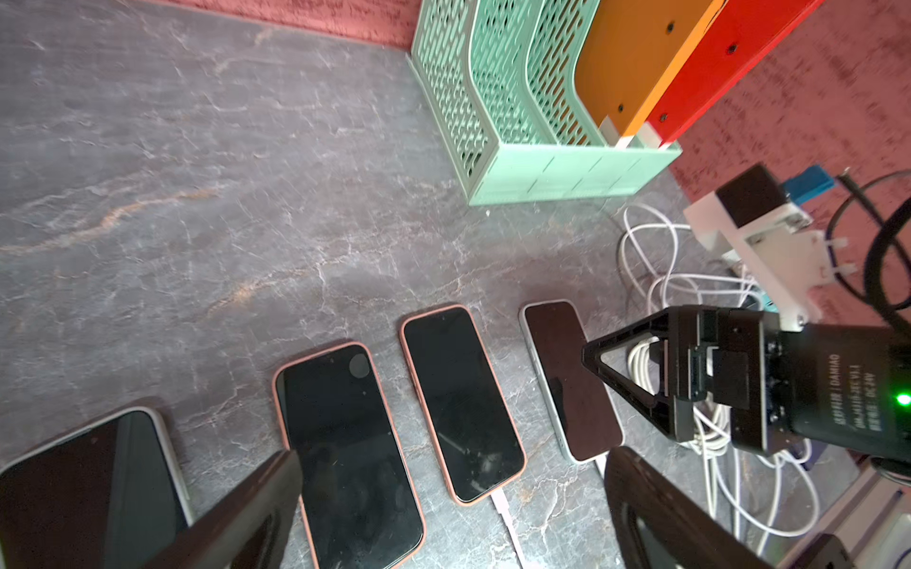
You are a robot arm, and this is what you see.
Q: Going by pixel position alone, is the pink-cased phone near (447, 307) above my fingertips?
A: yes
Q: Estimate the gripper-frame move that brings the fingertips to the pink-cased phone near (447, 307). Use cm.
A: 0.4 centimetres left, then 7.5 centimetres down, then 20.9 centimetres forward
